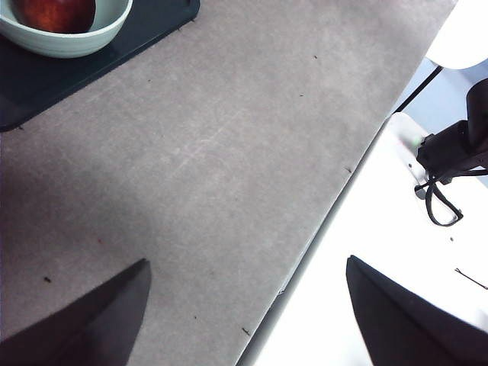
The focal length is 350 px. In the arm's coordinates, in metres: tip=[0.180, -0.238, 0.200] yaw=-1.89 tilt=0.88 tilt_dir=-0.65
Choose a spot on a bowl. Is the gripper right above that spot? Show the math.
Bowl: at (112, 11)
Spot straight below the gripper: (168, 317)
Gap right in the picture ≈ -0.083 m
Gap up in the picture ≈ 0.249 m
Picture right, in the arm's axes = (cos(yaw), sin(yaw)) = (cos(-1.89), sin(-1.89)) = (-0.314, -0.949)
Picture up, in the arm's axes = (-sin(yaw), cos(yaw)) = (0.949, -0.314)
Move = gap right · picture right + gap up · picture up = -0.083 · (-0.314, -0.949) + 0.249 · (0.949, -0.314) = (0.262, 0.001) m
New position = tip + move = (0.180, -0.238) + (0.262, 0.001) = (0.442, -0.237) m
Distance to move = √(0.262² + 0.001²) = 0.262 m
Lined up (within 0.02 m)? 0.262 ≥ 0.02, so no
